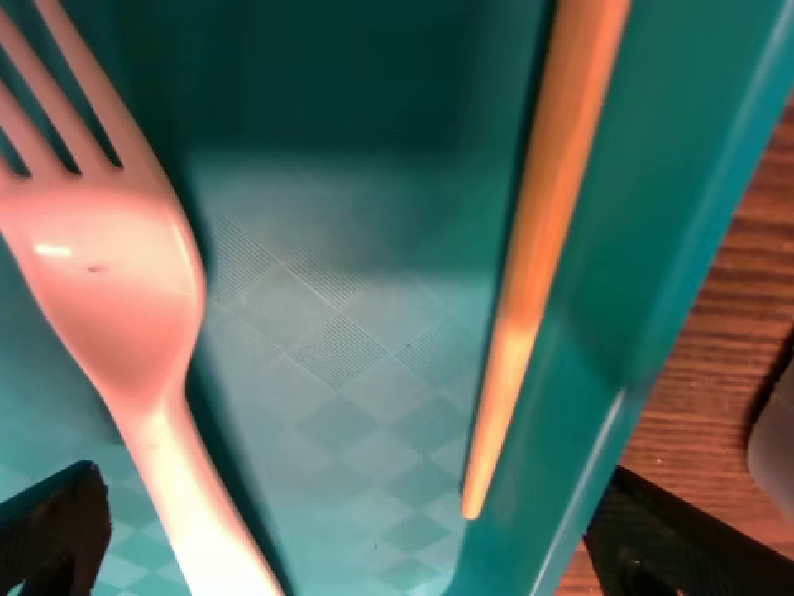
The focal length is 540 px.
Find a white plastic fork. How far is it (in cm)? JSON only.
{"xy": [91, 224], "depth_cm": 7.1}
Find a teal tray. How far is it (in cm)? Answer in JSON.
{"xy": [330, 113], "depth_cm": 6.9}
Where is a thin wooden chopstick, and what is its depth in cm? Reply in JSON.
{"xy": [576, 47], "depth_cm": 6.2}
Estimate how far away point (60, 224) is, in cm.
7.0
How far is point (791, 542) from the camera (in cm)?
12.8
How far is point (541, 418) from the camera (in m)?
0.091
